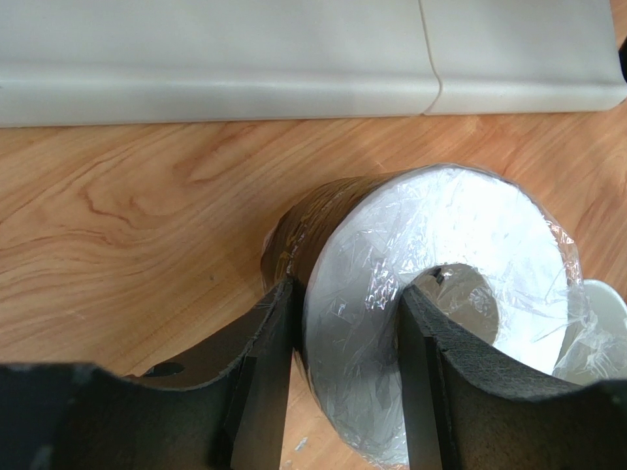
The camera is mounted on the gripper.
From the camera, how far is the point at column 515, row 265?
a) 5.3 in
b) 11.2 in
a

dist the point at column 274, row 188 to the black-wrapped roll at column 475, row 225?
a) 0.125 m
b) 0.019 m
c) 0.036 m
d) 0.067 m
a

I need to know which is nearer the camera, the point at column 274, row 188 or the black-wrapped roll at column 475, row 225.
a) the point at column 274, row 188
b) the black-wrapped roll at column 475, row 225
b

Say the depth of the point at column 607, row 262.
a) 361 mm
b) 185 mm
a

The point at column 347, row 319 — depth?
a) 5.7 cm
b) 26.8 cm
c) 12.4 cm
c

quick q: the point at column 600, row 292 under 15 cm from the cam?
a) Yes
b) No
b

